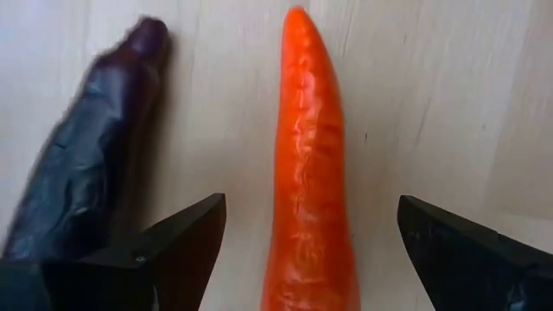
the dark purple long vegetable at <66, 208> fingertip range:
8.5 centimeters.
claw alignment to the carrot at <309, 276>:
Right by 0.0 centimeters; down by 1.3 centimeters.
